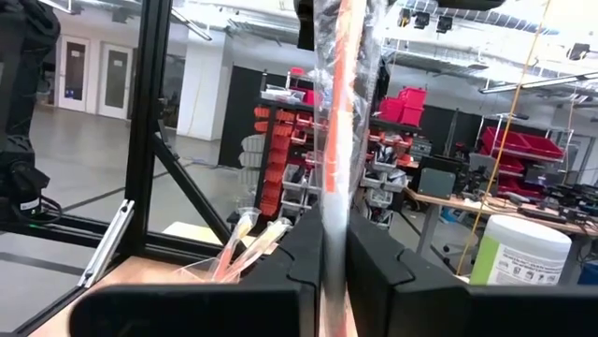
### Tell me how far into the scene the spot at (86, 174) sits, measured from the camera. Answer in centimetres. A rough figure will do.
332

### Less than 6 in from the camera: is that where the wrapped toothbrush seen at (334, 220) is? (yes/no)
Yes

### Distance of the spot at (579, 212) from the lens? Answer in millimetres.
2209

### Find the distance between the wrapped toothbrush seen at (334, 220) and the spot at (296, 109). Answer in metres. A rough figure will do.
2.30

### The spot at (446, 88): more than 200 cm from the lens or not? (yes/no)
Yes

